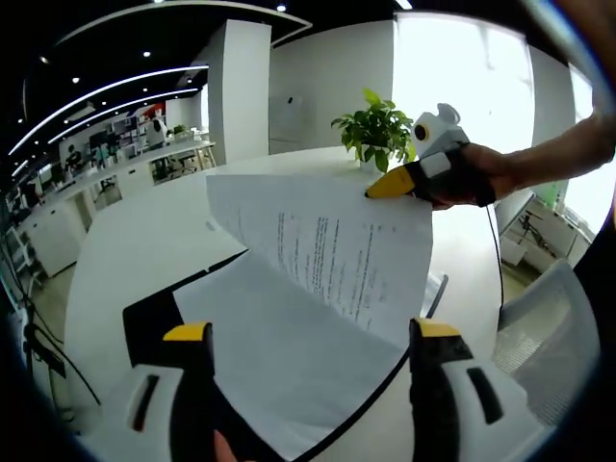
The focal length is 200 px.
**Question:** Estimate the camera's range to pixel (x=357, y=74). Measure in cm.
**Answer:** Around 206.1 centimetres.

**Question:** How far is pixel (x=261, y=381) from me, looking through this camera, in cm?
**Answer:** The camera is 17.0 centimetres from pixel (x=261, y=381).

**Question:** Pixel (x=353, y=352) further away than pixel (x=199, y=334)? Yes or no?
**Answer:** yes

**Question:** i need the depth for pixel (x=468, y=165)
Measure in cm.
**Answer:** Close to 17.3 centimetres.

**Question:** camera to pixel (x=155, y=170) distance pls
Measure in cm.
**Answer:** Looks like 319.6 centimetres.

**Question:** Would pixel (x=399, y=80) be more than 300 centimetres from the camera in this shot? Yes or no?
**Answer:** no

